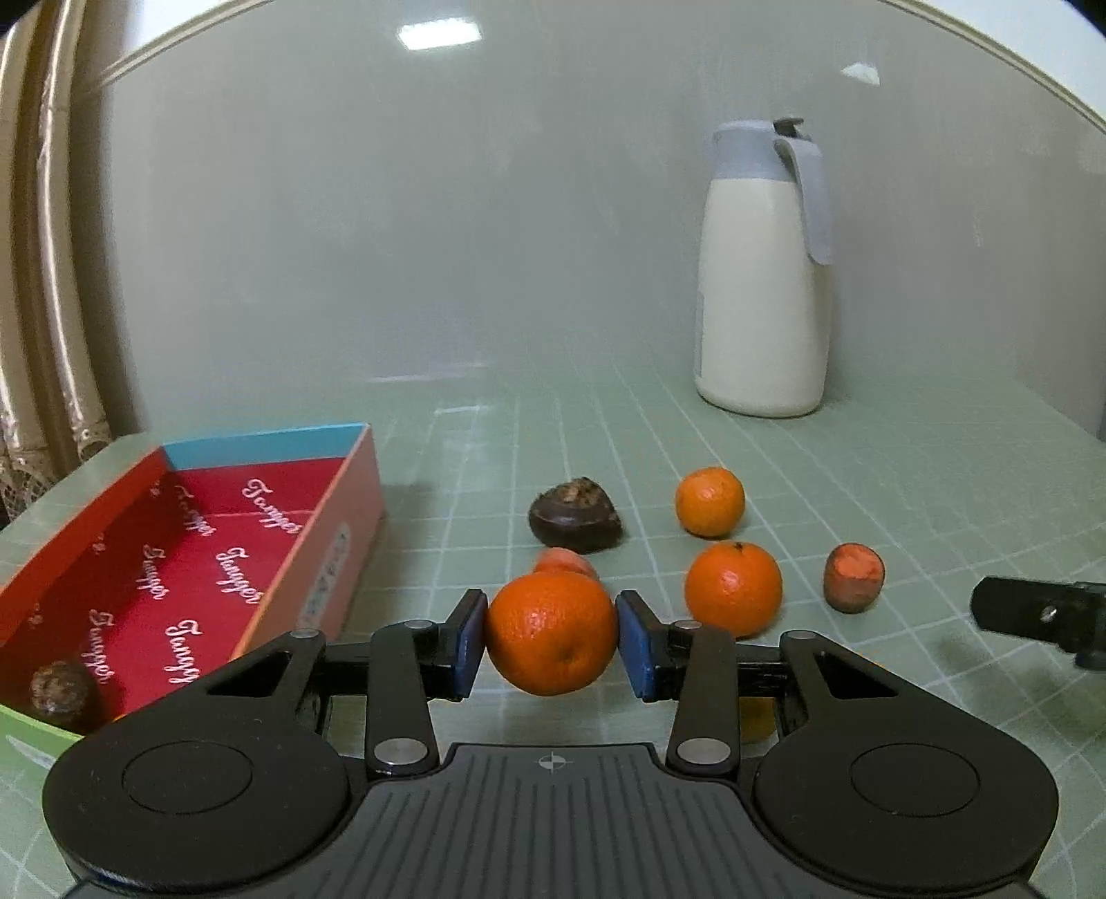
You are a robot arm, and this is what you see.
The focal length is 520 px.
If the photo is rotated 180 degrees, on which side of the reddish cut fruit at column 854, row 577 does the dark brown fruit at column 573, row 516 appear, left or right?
right
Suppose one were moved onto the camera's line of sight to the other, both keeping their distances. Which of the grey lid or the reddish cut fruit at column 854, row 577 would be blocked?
the grey lid
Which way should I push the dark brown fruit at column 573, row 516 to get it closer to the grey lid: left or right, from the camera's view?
right
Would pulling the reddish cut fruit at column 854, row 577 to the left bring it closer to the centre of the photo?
yes
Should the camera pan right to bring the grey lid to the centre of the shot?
yes
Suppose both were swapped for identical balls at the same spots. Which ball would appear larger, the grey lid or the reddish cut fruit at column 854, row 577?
the reddish cut fruit
